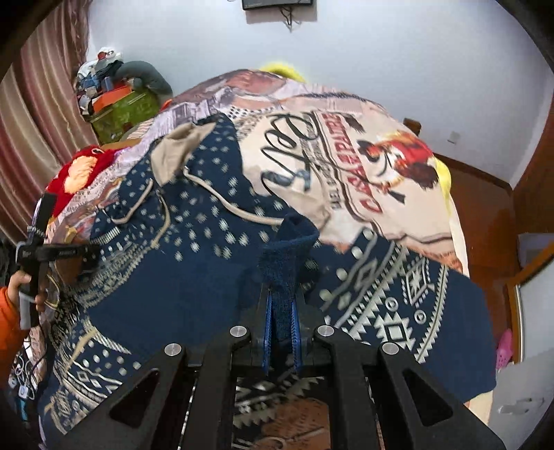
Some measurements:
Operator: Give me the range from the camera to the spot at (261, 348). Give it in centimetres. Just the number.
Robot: 6.9
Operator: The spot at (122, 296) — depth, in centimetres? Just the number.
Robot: 21.1
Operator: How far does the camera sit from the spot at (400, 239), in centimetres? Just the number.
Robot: 21.9
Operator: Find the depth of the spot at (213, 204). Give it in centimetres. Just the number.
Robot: 25.4
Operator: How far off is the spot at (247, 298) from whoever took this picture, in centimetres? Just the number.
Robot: 18.3
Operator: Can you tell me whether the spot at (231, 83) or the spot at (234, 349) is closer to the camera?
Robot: spot at (234, 349)
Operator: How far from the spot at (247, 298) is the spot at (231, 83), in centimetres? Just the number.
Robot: 62.8
